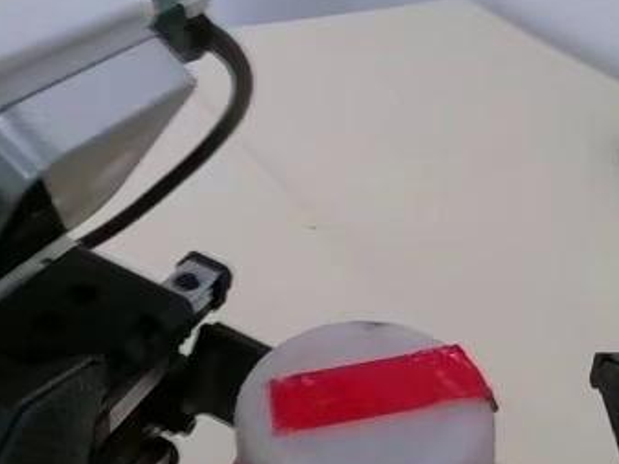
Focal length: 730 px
<question>Which is further off, the surface at (52, 180) or the surface at (215, 307)?</question>
<answer>The surface at (215, 307).</answer>
